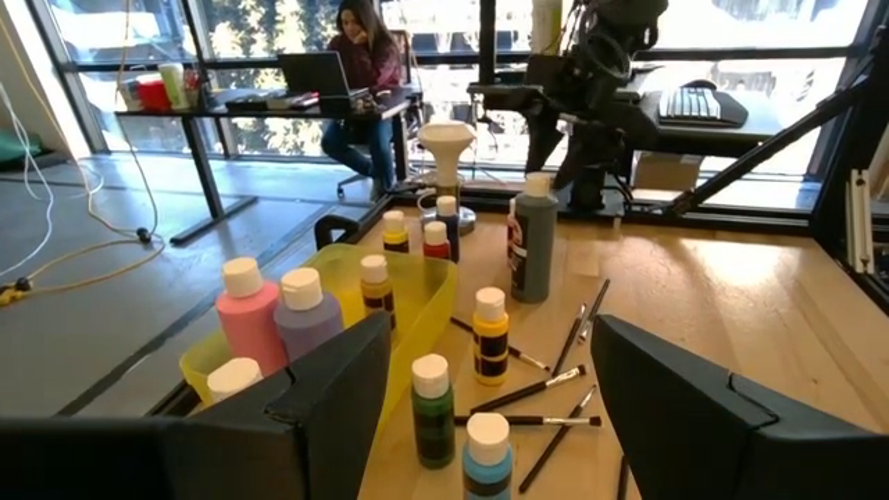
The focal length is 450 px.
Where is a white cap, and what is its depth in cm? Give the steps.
Position in the image: (486, 425)
Edge pixels: (488, 413), (488, 465)
Apparent size = 465 − 413 = 52 px
Physical size ≈ 3.2 cm
Depth = focal length × physical size ÷ apparent size = 450 × 3.2 ÷ 52 = 27.7 cm
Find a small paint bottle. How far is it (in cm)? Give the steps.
Position in the image: (431, 395)
Edge pixels: (413, 412), (453, 411)
Apparent size = √((453 − 413)² + (412 − 411)²) = 40 px
Physical size ≈ 3.1 cm
Depth = focal length × physical size ÷ apparent size = 450 × 3.1 ÷ 40 = 34.9 cm
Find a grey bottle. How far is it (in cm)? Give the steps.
Position in the image: (535, 202)
Edge pixels: (526, 302), (539, 172)
Apparent size = √((539 − 526)² + (302 − 172)²) = 131 px
Physical size ≈ 16.6 cm
Depth = focal length × physical size ÷ apparent size = 450 × 16.6 ÷ 131 = 57.0 cm
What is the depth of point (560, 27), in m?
1.371
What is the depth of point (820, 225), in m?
0.689
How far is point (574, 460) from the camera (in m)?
0.375
